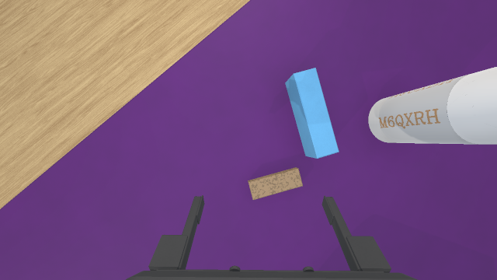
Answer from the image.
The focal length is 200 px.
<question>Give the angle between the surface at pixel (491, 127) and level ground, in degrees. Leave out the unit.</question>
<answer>67</answer>
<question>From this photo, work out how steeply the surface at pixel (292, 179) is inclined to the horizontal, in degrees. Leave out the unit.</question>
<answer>0</answer>
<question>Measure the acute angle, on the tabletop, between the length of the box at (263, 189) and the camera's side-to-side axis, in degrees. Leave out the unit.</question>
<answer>15</answer>
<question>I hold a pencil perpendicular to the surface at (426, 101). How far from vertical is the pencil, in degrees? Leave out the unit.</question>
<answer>90</answer>
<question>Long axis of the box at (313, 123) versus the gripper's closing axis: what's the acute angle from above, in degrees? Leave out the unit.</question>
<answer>74</answer>
